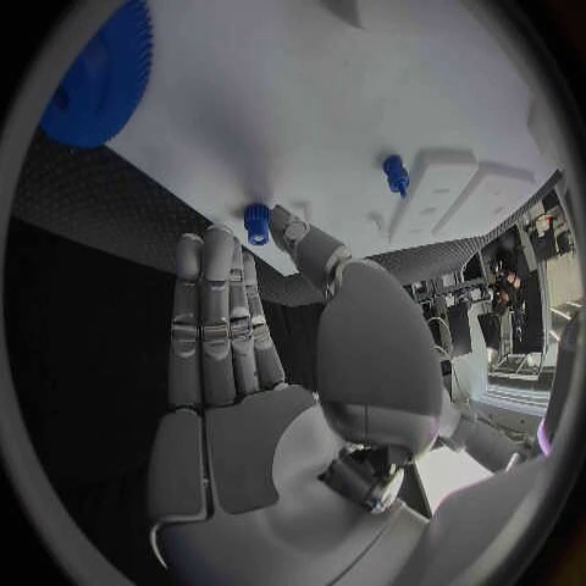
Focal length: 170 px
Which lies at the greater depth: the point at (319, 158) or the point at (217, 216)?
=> In terms of distance to the camera, between the point at (319, 158) and the point at (217, 216) the larger belongs to the point at (217, 216).
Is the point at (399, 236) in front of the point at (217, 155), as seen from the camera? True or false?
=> False.
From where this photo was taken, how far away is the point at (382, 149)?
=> In camera coordinates, the point at (382, 149) has a depth of 7 cm.
